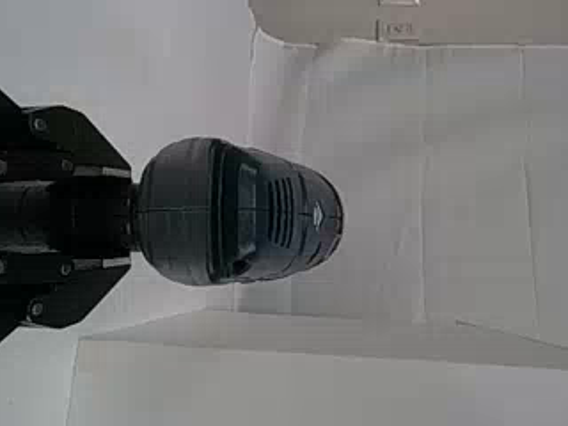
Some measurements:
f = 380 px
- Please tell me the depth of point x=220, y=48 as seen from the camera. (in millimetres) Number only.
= 646
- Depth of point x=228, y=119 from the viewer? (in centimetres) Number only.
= 70
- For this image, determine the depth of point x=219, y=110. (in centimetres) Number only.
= 64
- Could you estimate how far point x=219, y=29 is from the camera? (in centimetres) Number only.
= 63
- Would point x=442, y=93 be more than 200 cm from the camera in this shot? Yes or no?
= No.
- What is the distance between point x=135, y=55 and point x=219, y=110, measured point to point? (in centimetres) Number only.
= 29
